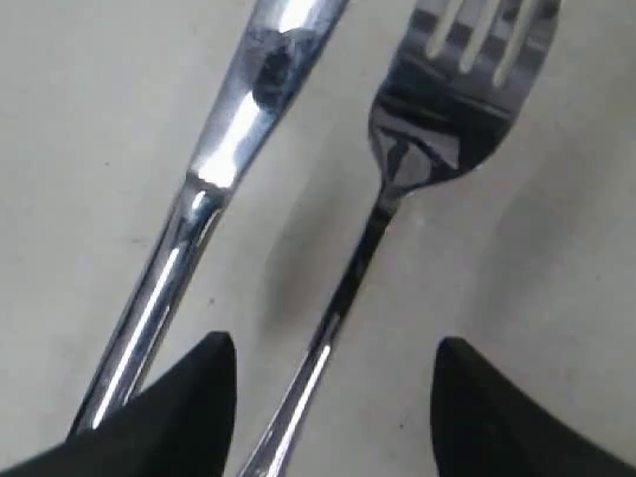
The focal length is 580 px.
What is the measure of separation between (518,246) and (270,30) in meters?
0.07

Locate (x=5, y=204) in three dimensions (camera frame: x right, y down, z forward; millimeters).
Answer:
(-74, -8, 140)

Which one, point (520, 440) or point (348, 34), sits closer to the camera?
point (520, 440)

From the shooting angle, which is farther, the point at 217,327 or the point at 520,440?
the point at 217,327

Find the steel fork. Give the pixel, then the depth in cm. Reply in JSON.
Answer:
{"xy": [399, 173], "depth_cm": 12.0}

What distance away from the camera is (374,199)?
0.13m

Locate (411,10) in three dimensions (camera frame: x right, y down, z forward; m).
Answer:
(0.019, -0.046, 0.118)

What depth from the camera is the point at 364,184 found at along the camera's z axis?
129 millimetres

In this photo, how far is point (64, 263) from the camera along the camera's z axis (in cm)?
14.3

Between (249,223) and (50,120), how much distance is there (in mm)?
50

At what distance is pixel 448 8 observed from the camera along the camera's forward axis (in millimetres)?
113

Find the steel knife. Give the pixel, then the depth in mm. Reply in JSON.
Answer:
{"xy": [244, 113], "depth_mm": 127}

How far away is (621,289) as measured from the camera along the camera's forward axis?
0.13m

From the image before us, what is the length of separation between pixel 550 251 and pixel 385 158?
43mm

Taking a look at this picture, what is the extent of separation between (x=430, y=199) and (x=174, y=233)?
6.0 centimetres

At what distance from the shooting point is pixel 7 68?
0.427 feet

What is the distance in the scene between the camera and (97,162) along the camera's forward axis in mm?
134

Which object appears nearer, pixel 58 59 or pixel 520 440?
pixel 520 440

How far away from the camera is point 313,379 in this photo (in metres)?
0.14
